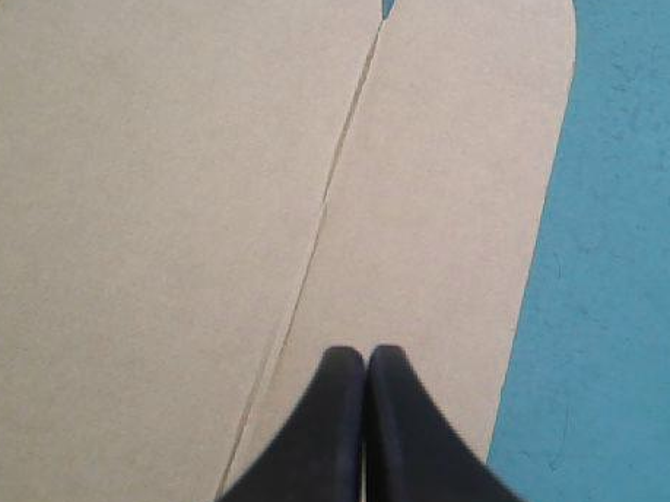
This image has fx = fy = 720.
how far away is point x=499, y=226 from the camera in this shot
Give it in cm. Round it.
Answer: 34 cm
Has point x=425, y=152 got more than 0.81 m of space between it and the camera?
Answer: no
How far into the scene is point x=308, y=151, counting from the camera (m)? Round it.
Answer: 0.35 m
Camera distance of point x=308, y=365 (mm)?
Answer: 318 mm
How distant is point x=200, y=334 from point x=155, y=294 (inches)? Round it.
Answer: 1 in
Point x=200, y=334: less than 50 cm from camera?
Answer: yes
